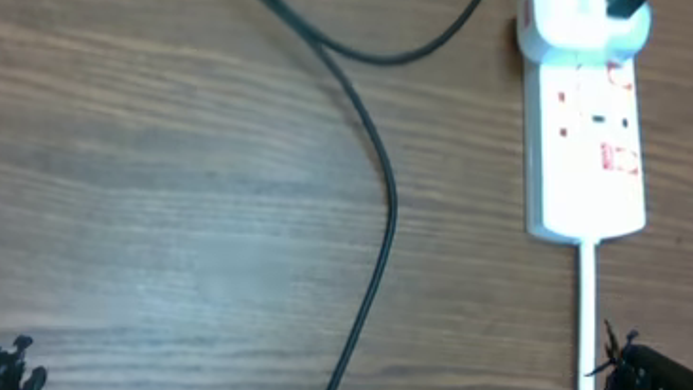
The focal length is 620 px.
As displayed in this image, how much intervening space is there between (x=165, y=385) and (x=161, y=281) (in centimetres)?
5.3

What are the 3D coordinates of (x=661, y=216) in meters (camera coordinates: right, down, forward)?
(0.191, 0.013, 0.385)

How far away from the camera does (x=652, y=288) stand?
0.374 meters

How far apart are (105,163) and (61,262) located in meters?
0.058

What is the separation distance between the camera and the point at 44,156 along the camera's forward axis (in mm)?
334

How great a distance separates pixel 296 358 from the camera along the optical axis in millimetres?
333

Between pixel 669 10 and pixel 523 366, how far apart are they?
26.1cm

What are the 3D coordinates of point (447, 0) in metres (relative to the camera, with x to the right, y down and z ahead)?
(0.065, -0.126, 0.395)

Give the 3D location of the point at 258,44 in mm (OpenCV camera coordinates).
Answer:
(-54, -92, 368)

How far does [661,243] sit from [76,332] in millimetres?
338

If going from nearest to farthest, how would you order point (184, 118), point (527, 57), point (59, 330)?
point (59, 330) → point (184, 118) → point (527, 57)

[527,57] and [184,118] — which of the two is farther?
[527,57]

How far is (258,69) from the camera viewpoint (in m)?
0.365

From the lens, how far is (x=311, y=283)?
0.343 meters

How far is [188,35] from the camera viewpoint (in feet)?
1.189

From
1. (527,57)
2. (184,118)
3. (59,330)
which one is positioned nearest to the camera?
(59,330)

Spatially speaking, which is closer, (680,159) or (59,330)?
(59,330)

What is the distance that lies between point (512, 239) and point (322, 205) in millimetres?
113

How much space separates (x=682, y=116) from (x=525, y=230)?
0.448 feet

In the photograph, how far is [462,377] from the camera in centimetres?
34.5

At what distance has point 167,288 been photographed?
0.330 meters

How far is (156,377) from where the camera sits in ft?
1.051
